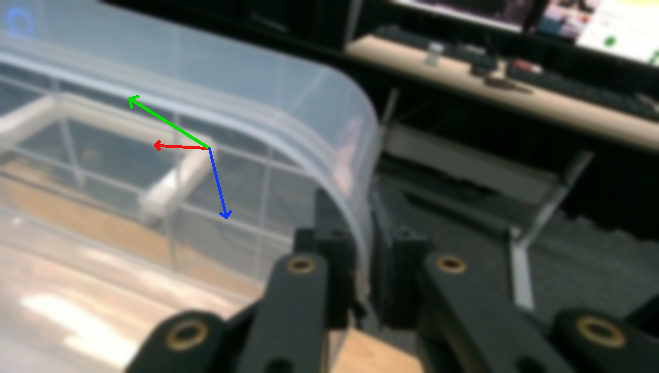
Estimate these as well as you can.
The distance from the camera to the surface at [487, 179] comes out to 1.5 metres.
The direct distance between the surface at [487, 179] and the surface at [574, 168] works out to 0.3 metres.
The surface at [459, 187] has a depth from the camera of 1.9 metres.
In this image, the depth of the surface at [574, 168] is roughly 1.3 metres.
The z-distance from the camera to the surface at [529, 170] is 1.4 metres.
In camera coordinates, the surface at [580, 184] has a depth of 1.7 metres.
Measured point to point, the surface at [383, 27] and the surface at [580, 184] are 1.3 metres apart.
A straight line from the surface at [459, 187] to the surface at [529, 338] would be 2.0 metres long.
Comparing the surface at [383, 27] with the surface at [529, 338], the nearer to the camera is the surface at [529, 338].
